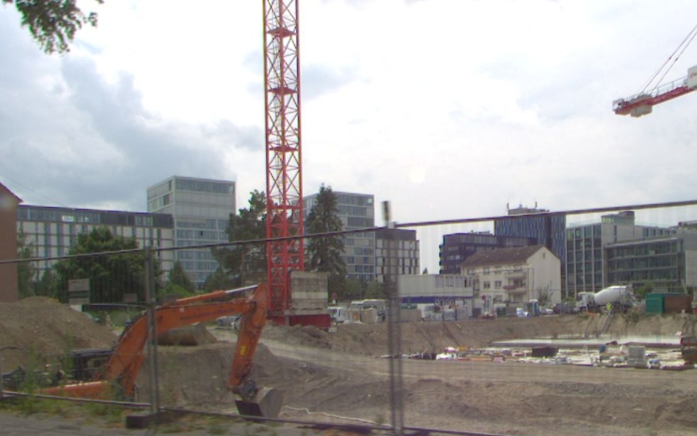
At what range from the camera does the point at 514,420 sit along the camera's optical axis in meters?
26.1

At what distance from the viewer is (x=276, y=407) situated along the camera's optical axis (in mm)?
28100

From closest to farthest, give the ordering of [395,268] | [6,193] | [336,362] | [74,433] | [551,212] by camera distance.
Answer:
1. [551,212]
2. [395,268]
3. [74,433]
4. [336,362]
5. [6,193]

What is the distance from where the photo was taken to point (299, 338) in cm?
4929

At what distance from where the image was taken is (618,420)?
25.0m

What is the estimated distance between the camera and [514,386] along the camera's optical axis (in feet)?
97.4

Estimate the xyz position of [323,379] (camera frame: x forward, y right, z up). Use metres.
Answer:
(35.86, -1.22, -7.71)

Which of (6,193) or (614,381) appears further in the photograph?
(6,193)

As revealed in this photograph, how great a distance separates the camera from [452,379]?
108ft

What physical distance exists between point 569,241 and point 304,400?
28671 mm

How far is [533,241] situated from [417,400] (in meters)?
25.6

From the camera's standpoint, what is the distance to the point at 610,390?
27.0m

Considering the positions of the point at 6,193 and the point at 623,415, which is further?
the point at 6,193

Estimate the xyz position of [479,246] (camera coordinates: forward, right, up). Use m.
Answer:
(6.00, 1.11, -0.22)

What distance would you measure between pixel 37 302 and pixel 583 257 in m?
34.8

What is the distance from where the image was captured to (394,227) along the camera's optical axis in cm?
659

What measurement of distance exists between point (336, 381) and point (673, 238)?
101 ft

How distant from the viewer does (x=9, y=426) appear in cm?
871

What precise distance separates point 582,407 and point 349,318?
136 ft

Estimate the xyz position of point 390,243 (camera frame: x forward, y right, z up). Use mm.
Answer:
(6585, 399, -224)

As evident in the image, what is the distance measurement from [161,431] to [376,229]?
11.1ft

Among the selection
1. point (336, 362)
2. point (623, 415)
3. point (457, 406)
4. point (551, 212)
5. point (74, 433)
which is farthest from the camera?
point (336, 362)

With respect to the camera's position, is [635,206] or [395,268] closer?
[635,206]
